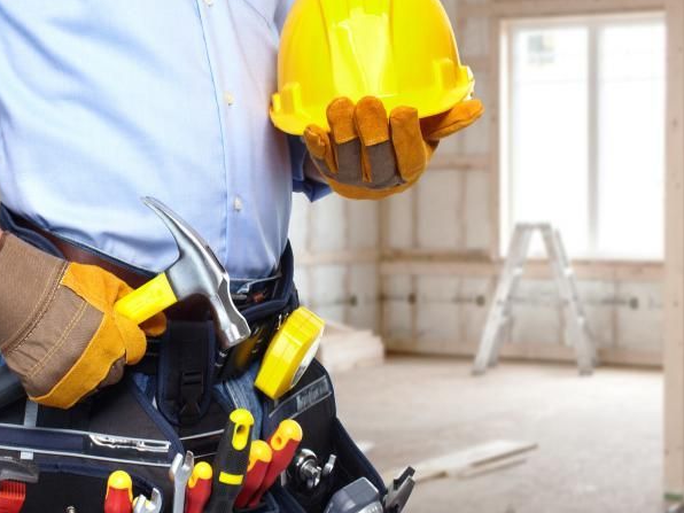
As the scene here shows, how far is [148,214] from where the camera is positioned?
52.8 inches

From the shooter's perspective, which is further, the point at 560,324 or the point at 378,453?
the point at 560,324

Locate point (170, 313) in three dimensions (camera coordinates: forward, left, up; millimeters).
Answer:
(1350, 194, -65)

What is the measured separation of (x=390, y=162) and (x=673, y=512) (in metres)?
3.72

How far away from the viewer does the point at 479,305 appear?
10203 millimetres

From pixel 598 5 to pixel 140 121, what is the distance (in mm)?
8555

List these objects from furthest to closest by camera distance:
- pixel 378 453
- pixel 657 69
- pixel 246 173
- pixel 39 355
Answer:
pixel 657 69 > pixel 378 453 > pixel 246 173 > pixel 39 355

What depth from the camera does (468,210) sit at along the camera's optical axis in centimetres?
1011

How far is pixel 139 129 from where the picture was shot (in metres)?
1.34

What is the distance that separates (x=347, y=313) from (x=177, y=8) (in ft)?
29.4

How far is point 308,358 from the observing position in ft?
4.77

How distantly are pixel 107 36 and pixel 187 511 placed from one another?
0.53 meters

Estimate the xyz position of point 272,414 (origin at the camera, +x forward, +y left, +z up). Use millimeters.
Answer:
(1438, 84, -191)

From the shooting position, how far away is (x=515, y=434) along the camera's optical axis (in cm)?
681

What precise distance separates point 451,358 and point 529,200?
1.48m

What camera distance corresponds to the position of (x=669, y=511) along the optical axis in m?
4.77

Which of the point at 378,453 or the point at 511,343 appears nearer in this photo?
the point at 378,453

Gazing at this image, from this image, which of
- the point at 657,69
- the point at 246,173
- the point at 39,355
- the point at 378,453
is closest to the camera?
the point at 39,355

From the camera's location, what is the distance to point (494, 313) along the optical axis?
935 centimetres

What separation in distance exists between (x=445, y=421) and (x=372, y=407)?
603 mm

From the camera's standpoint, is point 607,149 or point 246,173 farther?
point 607,149

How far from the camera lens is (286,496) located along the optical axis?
1445mm

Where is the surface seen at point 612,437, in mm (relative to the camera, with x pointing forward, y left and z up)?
(6672, -1496, -1004)
